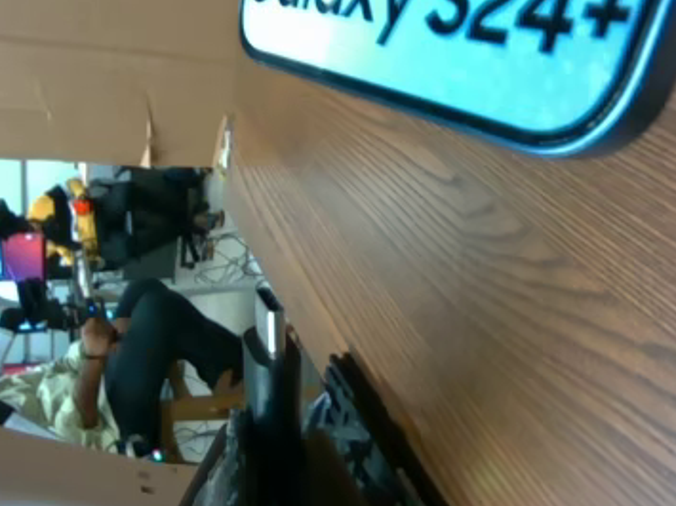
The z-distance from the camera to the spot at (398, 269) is 48.3 centimeters.
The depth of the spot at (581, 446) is 33.8 centimeters.
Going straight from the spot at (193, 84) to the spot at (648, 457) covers 64.1 centimeters.
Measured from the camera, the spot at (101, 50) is 69.0 centimeters away.
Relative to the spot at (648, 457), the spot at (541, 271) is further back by 5.2 centimeters.
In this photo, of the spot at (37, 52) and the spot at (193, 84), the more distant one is the spot at (193, 84).
